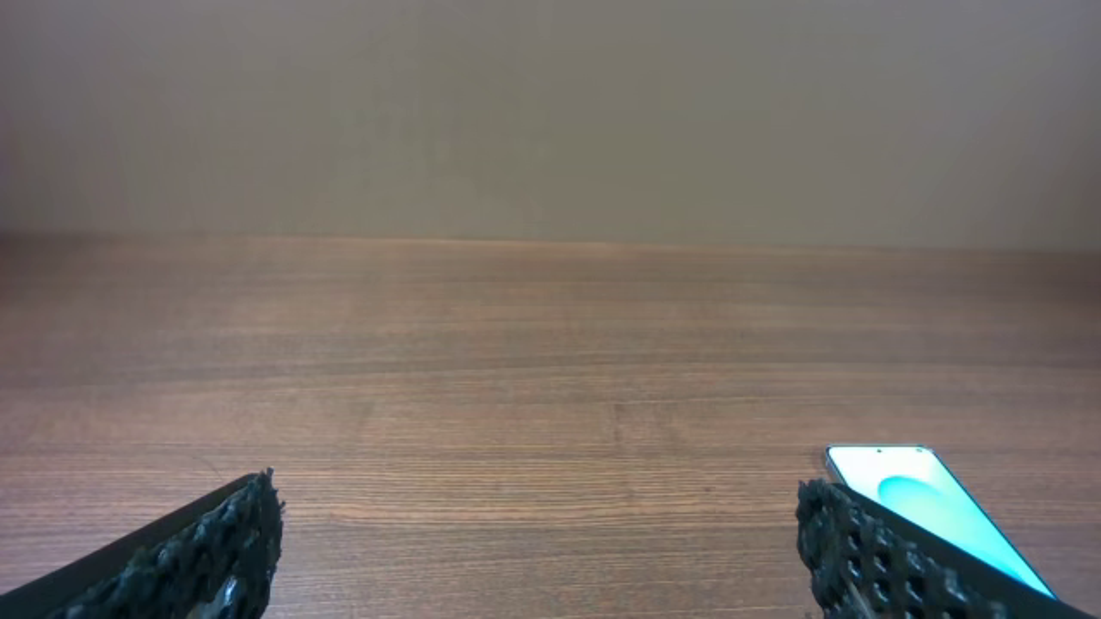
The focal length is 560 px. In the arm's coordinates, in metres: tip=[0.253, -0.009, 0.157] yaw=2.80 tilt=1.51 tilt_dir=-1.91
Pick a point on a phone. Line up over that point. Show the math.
Phone: pixel (897, 473)
Where the gripper would land: below the image
Offset right in the image ~ 0.214 m
Offset up in the image ~ 0.176 m
Image right, in the arm's axes = (cos(yaw), sin(yaw)) = (cos(2.80), sin(2.80)) = (-0.942, 0.335)
Image up, in the arm's axes = (-sin(yaw), cos(yaw)) = (-0.335, -0.942)
Move = offset right * image right + offset up * image up = 0.214 * (-0.942, 0.335) + 0.176 * (-0.335, -0.942) = (-0.261, -0.094) m
Goal = tip + move = (0.253, -0.009) + (-0.261, -0.094) = (-0.008, -0.103) m
Distance to move = sqrt((-0.261)**2 + (-0.094)**2) = 0.277 m
Lined up to begin with (within 0.02 m)? 0.277 >= 0.02, so no
